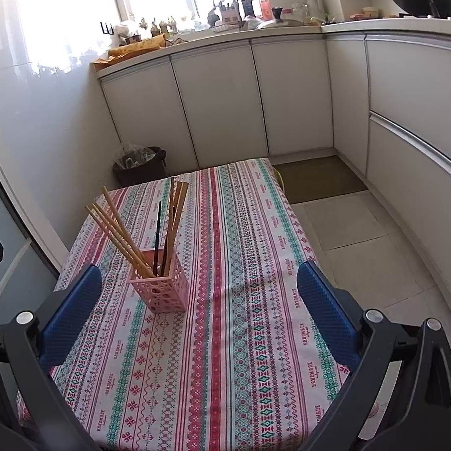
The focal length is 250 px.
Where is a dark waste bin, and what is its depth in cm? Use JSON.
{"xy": [152, 170], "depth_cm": 114.7}
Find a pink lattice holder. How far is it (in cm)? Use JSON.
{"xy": [167, 293], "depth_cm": 37.9}
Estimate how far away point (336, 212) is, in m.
0.942
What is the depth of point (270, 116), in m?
1.206
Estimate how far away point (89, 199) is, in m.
0.954
